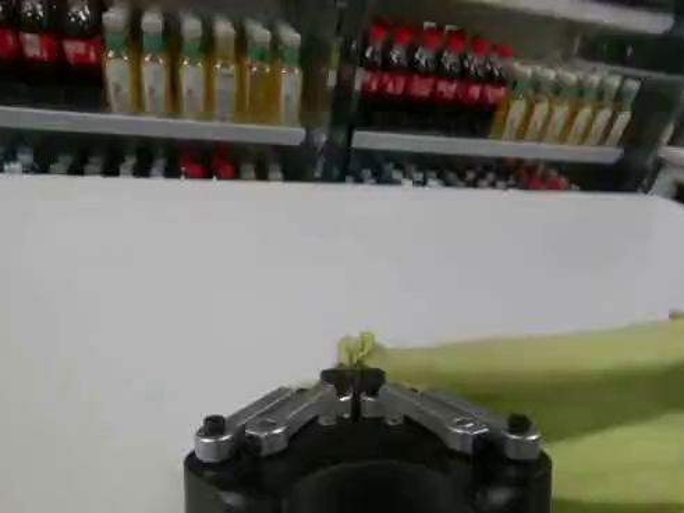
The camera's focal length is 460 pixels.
Operator: Could you tell me how far apart the surface at column 85, row 154 and the surface at column 511, row 294 really are?
Robot: Around 109.9 centimetres
Operator: Length of the straight line joining the surface at column 301, row 223 and the surface at column 566, row 137?
Robot: Around 113.8 centimetres
Operator: What is the true 3D distance from the surface at column 45, row 75 to the surface at column 666, row 130?
Robot: Around 156.6 centimetres
Operator: Find which of the surface at column 85, row 154 and the surface at column 45, row 75 lies farther from the camera.
Robot: The surface at column 85, row 154
Operator: Looking at this photo, what's the depth of the surface at column 566, row 137?
Robot: Around 135.8 centimetres
